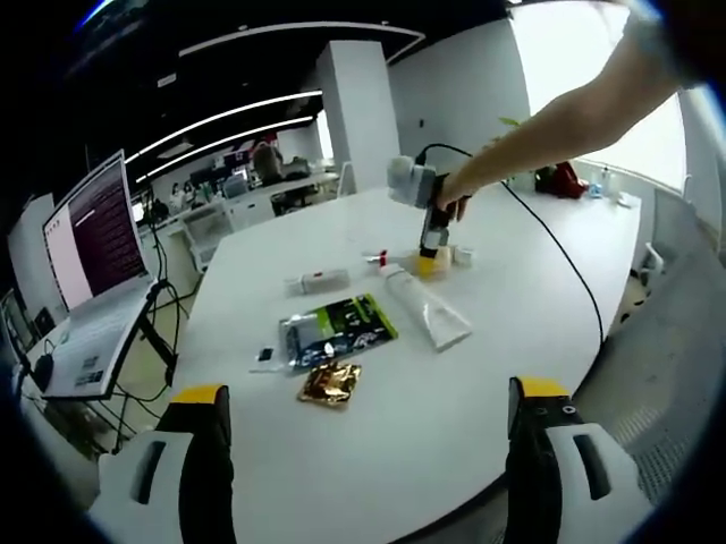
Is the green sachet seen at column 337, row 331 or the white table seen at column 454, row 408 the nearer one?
Between the green sachet seen at column 337, row 331 and the white table seen at column 454, row 408, the one that comes first in depth is the white table.
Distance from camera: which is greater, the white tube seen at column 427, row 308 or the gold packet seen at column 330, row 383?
Between the gold packet seen at column 330, row 383 and the white tube seen at column 427, row 308, the one that lies farther from the camera is the white tube.
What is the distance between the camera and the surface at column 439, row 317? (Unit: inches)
The range from the camera to the surface at column 439, row 317 is 12.3 in.
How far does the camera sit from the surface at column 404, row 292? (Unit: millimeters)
The surface at column 404, row 292 lies at roughly 365 mm from the camera.
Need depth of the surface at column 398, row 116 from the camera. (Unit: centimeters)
The z-distance from the camera to the surface at column 398, row 116 is 324.8 cm.
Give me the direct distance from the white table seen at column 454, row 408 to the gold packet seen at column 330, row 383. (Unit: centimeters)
The direct distance between the white table seen at column 454, row 408 and the gold packet seen at column 330, row 383 works out to 14.1 cm.
